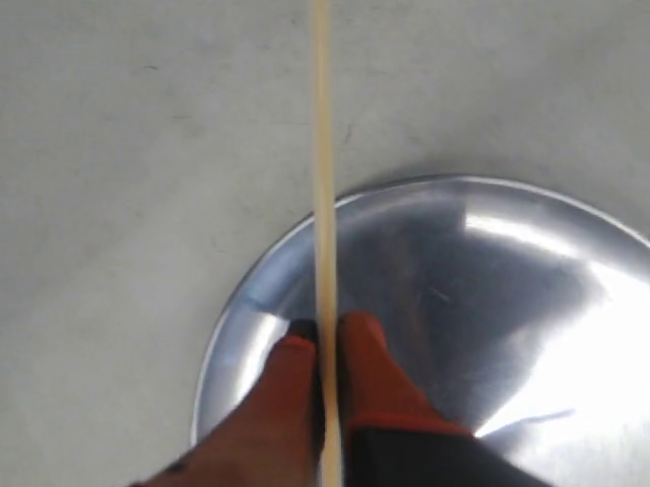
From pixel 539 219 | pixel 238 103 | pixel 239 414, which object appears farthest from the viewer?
pixel 238 103

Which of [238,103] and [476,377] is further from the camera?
[238,103]

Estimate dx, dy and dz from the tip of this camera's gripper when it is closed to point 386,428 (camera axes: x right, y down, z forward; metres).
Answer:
(0.007, -0.004, -0.048)

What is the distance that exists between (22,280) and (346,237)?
20.7 centimetres

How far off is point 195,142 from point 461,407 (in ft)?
0.69

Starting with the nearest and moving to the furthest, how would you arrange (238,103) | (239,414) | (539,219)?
(239,414)
(539,219)
(238,103)

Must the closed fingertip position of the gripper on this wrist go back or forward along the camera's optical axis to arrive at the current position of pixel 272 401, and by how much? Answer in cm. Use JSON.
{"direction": "back", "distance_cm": 3.9}

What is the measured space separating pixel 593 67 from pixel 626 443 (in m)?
0.19

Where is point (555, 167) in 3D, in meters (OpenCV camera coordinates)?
(0.122, -0.028, 0.265)

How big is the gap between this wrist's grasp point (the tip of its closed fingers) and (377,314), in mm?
148

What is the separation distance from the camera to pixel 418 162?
0.914ft

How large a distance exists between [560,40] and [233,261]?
0.22 meters

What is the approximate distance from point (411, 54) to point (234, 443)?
10.42 inches

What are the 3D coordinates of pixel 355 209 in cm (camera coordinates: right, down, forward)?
(1.7, -0.6, 26.8)

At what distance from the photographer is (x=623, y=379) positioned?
0.775ft

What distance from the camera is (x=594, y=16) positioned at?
0.28m

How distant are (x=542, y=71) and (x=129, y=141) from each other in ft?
0.81

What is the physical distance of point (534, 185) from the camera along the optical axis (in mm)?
264

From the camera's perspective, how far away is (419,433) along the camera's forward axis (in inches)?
2.75

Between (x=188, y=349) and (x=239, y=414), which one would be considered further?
(x=188, y=349)

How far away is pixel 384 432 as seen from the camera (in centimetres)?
7.1

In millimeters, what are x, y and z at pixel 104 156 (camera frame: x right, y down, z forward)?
(-139, -41, 320)

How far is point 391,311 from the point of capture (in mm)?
264

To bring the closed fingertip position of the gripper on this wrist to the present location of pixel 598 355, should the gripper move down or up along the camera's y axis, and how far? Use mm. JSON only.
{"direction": "down", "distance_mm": 30}

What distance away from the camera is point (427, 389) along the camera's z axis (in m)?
0.25

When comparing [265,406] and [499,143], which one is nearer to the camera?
[265,406]

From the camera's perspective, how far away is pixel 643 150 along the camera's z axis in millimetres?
258
